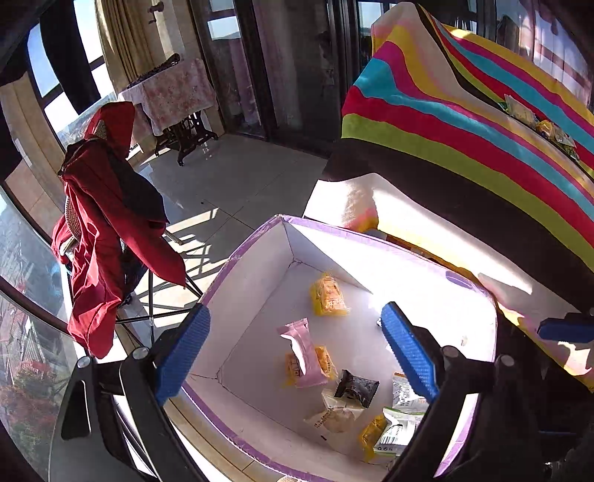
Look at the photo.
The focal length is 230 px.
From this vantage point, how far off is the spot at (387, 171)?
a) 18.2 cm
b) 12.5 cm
a
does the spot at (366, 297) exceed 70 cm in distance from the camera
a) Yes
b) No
b
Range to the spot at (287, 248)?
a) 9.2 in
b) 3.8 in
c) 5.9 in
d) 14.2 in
d
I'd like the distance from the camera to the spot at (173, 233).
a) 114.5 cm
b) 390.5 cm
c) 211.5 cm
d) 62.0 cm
a
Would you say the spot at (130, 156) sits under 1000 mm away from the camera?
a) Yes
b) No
b
